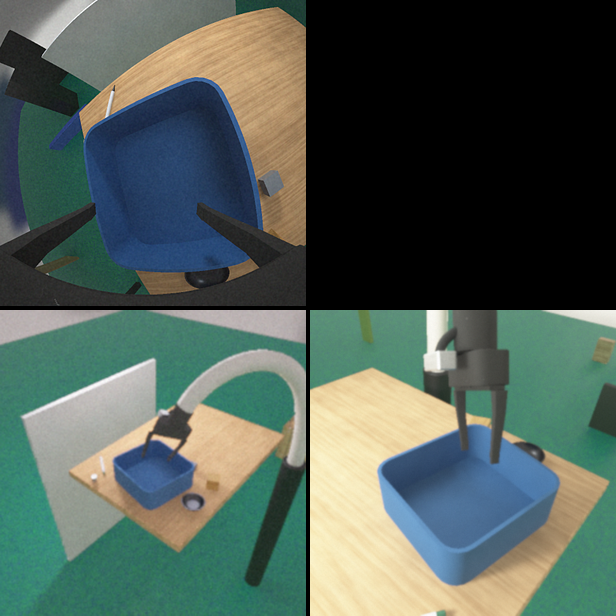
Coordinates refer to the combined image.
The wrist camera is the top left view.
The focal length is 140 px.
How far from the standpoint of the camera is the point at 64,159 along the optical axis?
1.689 metres

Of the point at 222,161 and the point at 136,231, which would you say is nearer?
the point at 222,161

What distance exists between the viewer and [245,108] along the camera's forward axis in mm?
195

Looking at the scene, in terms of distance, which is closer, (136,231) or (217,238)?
(217,238)

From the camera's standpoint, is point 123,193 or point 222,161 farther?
point 123,193

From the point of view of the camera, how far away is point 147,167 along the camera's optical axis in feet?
0.829

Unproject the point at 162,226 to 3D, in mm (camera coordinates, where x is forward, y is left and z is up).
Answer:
(229, -18, -131)

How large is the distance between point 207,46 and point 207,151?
234 millimetres

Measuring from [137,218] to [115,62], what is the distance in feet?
1.838

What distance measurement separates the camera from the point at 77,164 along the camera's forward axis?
1545mm

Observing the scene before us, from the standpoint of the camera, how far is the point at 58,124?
1863 mm

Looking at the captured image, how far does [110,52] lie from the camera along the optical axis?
42.3cm

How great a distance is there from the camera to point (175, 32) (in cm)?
42.7

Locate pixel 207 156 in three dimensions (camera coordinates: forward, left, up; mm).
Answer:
(214, -86, -6)

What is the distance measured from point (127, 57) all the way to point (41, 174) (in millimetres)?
2643

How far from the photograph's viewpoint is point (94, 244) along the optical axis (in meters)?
1.340

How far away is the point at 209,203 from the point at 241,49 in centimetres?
31.7
